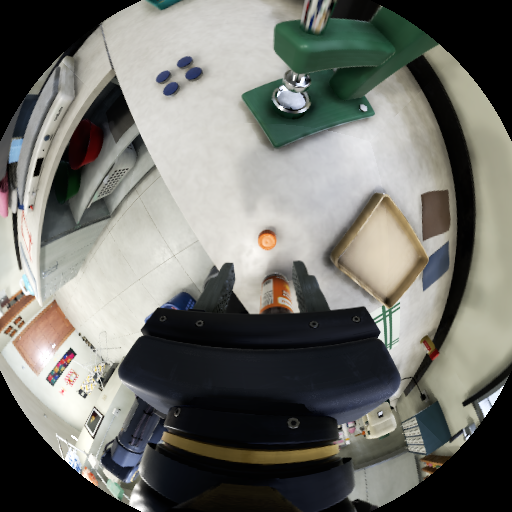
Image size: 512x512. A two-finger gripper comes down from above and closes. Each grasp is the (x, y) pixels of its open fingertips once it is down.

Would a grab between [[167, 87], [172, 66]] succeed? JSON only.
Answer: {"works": false, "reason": "blocked"}

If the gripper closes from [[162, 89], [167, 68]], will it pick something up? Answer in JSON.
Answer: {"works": true}

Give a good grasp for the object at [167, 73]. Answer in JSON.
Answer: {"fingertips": [[151, 84], [178, 73]]}

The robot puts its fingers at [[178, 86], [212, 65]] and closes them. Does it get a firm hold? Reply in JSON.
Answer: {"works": false, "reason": "blocked"}

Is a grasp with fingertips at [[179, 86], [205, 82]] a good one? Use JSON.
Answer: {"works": false, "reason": "slips"}

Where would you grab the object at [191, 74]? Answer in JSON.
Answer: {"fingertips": [[182, 77], [208, 73]]}

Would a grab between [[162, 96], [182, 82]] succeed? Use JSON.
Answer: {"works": true}

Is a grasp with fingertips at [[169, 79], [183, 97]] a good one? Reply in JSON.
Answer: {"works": false, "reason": "blocked"}

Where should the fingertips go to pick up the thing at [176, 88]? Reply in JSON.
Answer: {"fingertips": [[163, 101], [182, 80]]}

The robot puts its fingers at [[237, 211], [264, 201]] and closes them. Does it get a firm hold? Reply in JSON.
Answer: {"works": false, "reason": "misses"}

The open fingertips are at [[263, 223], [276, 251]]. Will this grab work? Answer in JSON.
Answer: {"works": true}

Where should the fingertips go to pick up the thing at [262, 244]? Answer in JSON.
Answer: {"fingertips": [[252, 238], [283, 238]]}

